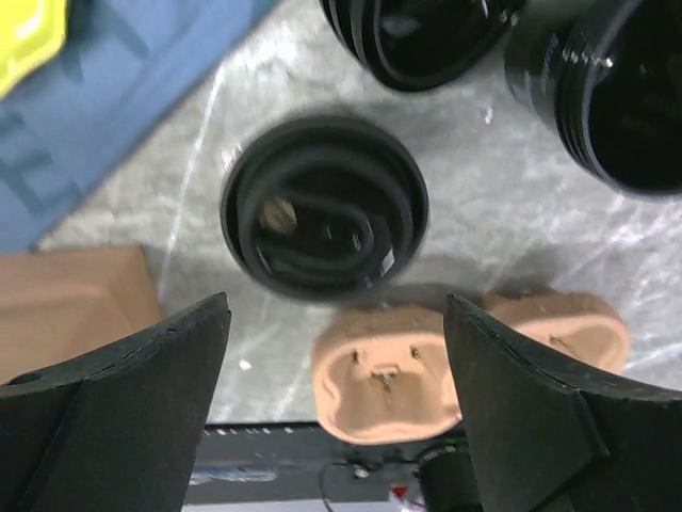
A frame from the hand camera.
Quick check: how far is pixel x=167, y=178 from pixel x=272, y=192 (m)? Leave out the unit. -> 0.137
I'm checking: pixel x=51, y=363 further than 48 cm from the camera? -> No.
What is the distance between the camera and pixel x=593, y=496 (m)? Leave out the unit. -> 0.063
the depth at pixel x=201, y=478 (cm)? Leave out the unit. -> 41.4
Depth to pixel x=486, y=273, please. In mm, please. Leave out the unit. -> 316
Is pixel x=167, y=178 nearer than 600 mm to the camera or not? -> Yes.
